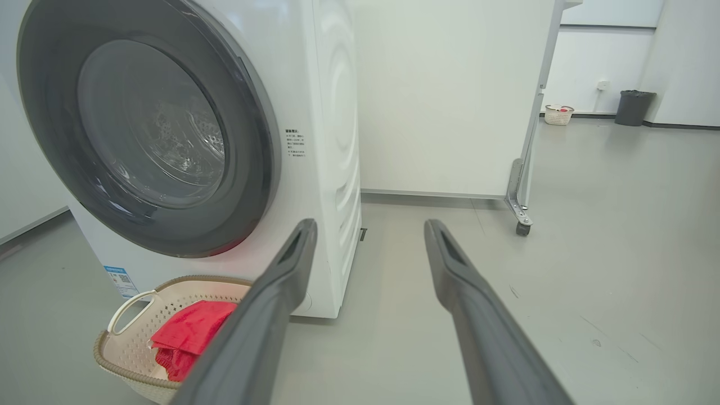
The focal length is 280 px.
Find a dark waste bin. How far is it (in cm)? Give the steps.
Pixel: (633, 107)
Endpoints: (619, 104), (647, 110)
Size in the image = √((647 − 619)² + (110 − 104)²) = 29 px
Actual size ≈ 23.8 cm
Depth = focal length × actual size / size in the image = 280 × 23.8 / 29 = 229.8 cm
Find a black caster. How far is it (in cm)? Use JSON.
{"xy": [523, 228], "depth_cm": 90.8}
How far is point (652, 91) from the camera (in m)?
2.395
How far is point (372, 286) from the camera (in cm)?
75.7
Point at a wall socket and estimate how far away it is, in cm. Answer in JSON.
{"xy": [603, 84], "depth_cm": 267.7}
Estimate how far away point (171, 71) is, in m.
0.406
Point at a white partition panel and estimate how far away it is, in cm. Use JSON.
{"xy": [450, 95], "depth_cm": 90.1}
